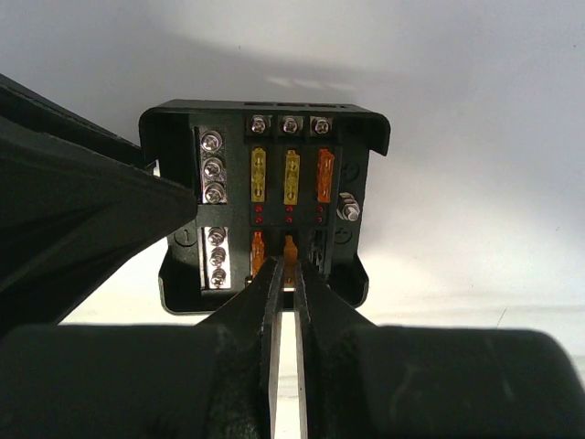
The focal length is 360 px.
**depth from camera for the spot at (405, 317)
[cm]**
It's about 20.9 cm away.

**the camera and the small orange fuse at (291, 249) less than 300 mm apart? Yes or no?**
Yes

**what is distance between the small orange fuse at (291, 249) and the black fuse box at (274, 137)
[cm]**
Straight line: 4.6 cm.

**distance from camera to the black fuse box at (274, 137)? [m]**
0.131 m or so.

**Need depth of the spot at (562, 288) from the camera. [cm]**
That's 21.4 cm.

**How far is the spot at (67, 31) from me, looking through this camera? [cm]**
Estimated at 13.4 cm.

